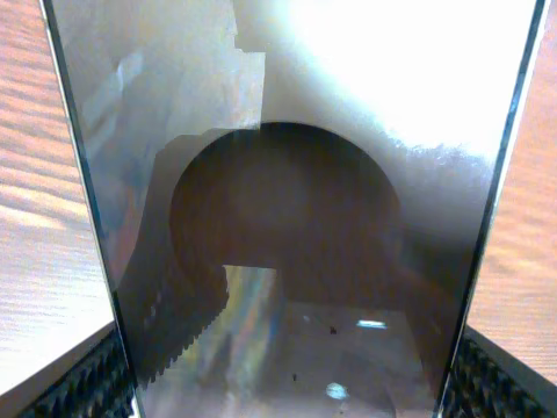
### How far into the scene is point (217,254), counting from the camera (mm)? Use a full sentence.
The depth of point (217,254) is 82 millimetres.

### Distance of point (52,256) from the lens (mm)? Use a full sentence.
As far as I can tell, point (52,256) is 226 millimetres from the camera.

### How far from the camera would you say point (450,44) is (mm)? Use a full sentence.
The estimated depth of point (450,44) from the camera is 63 millimetres.

